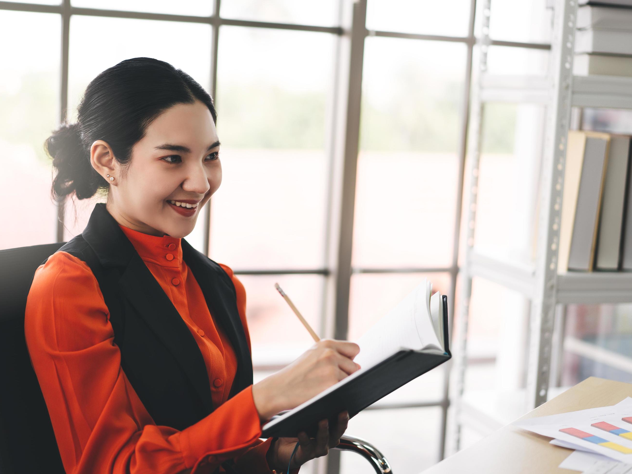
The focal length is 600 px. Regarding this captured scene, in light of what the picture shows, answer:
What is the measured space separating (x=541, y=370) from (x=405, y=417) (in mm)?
878

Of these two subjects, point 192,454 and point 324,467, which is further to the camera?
point 324,467

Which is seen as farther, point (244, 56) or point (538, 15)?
point (538, 15)

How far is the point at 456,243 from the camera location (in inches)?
83.7

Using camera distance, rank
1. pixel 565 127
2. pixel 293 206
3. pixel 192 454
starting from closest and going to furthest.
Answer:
pixel 192 454
pixel 565 127
pixel 293 206

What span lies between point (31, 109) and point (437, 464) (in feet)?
4.77

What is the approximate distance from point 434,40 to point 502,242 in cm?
83

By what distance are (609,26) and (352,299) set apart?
1.10 metres

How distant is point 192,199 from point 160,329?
0.25 meters

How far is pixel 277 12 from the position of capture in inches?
73.7

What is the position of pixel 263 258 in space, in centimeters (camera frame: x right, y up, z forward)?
(-17, -7, 199)

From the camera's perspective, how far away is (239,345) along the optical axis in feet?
3.99

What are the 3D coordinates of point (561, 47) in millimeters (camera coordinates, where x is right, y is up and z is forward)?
(570, 440, 1397)

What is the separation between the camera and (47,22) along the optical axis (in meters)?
1.67

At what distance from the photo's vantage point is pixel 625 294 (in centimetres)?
153

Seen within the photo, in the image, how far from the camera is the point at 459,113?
83.1 inches

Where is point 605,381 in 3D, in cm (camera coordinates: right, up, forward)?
(60, -30, 125)

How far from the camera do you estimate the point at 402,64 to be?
207 cm

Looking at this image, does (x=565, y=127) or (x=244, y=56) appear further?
(x=244, y=56)

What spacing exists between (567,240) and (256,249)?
95 cm

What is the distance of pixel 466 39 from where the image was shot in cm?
206

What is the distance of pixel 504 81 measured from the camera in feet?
5.47

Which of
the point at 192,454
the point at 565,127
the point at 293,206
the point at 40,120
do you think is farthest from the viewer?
the point at 293,206
